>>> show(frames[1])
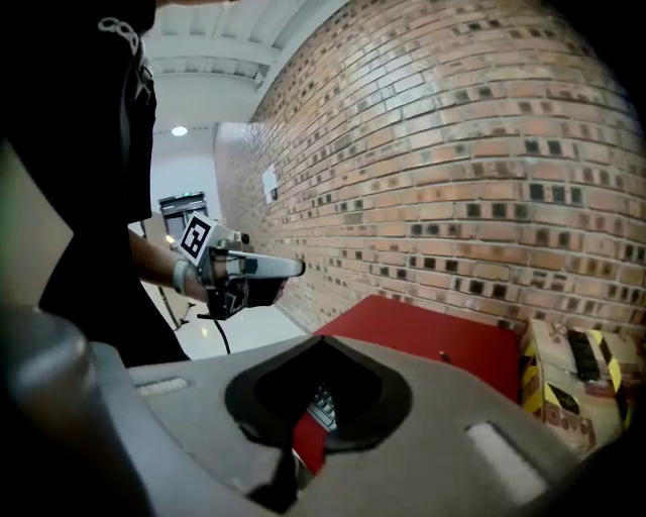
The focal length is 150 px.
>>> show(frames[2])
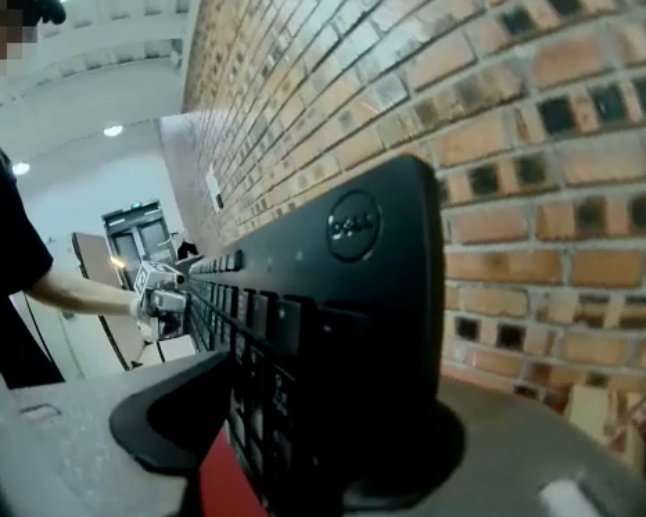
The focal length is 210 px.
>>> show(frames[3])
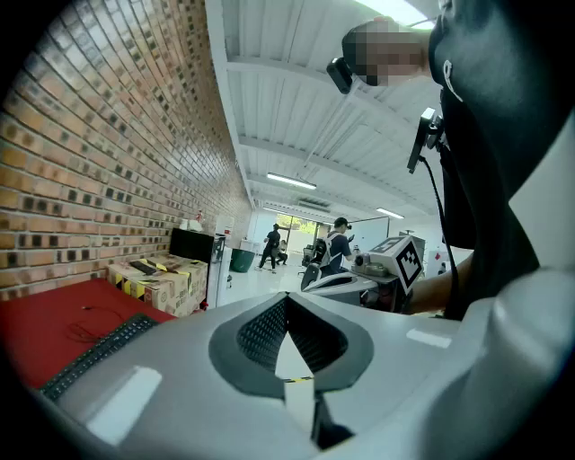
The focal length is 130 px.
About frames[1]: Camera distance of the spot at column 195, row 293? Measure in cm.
20.4

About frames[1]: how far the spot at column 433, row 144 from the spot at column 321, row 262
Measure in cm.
84.4

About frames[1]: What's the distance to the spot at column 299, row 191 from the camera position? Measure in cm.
98.9

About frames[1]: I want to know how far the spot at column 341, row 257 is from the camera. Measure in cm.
85.0

